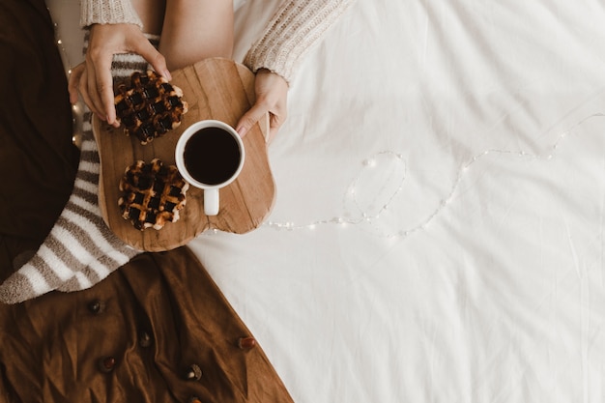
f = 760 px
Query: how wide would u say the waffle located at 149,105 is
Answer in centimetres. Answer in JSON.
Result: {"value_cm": 9.0}
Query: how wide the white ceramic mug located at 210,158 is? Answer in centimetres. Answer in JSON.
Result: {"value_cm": 8.6}
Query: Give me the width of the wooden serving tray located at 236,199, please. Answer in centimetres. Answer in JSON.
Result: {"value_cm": 25.7}
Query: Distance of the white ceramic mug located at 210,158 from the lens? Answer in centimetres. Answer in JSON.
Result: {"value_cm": 95.0}
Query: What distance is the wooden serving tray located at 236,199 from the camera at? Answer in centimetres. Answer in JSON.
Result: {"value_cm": 98.7}
